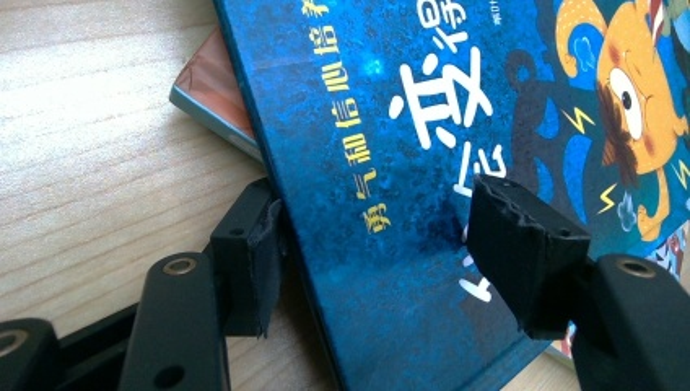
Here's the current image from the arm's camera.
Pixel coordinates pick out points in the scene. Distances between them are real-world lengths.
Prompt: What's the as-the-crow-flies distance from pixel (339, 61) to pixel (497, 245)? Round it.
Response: Estimated: 6 cm.

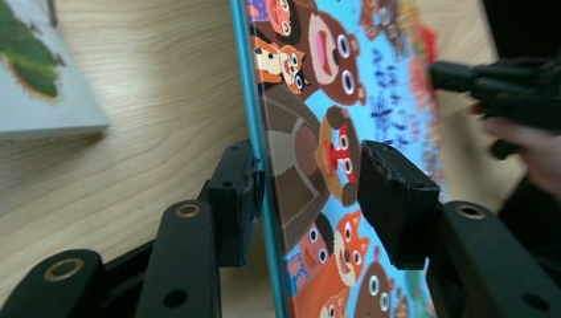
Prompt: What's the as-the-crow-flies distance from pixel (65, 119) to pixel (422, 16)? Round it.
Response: Estimated: 36 cm.

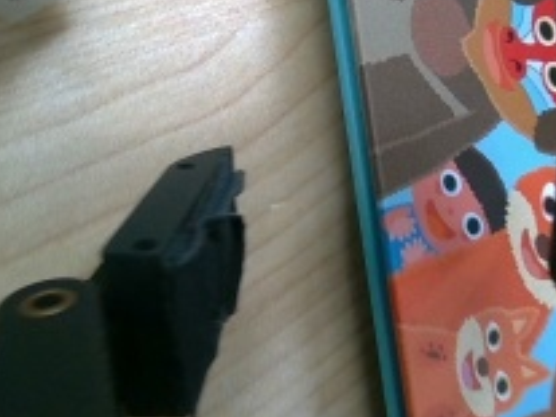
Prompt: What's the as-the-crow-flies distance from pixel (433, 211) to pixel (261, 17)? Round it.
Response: Estimated: 5 cm.

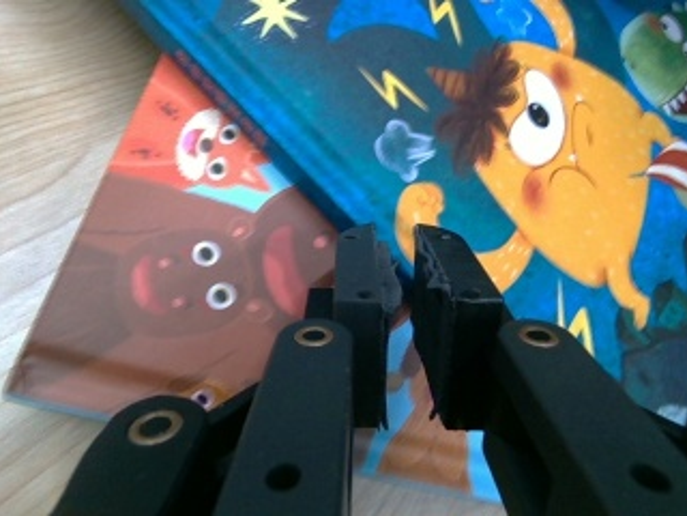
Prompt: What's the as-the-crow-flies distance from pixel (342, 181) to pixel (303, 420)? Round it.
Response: Estimated: 7 cm.

